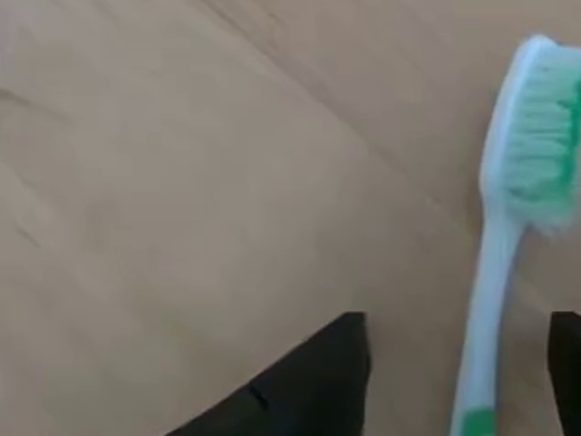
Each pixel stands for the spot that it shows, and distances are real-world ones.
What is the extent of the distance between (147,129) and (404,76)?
0.048m

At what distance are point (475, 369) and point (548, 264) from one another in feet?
0.077

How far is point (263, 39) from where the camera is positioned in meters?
0.112

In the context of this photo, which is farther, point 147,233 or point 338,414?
point 147,233

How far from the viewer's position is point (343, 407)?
0.270 ft

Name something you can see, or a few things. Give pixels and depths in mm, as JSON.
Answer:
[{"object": "green toothbrush", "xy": [492, 275], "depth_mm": 102}]

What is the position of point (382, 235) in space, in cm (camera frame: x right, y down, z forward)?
(1.7, 0.3, 10.6)

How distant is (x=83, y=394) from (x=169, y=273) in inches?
1.02

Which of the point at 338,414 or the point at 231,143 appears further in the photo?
the point at 231,143

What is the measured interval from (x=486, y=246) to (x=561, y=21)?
0.045 metres

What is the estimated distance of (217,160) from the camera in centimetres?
11.1

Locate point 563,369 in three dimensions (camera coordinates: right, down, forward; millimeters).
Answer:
(45, 25, 90)

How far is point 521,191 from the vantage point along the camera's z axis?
97mm

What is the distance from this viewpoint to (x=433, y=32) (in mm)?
108

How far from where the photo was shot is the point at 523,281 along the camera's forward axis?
4.02 inches

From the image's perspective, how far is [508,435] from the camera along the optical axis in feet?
0.330

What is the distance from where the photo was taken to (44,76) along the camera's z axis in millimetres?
117

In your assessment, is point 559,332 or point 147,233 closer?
point 559,332
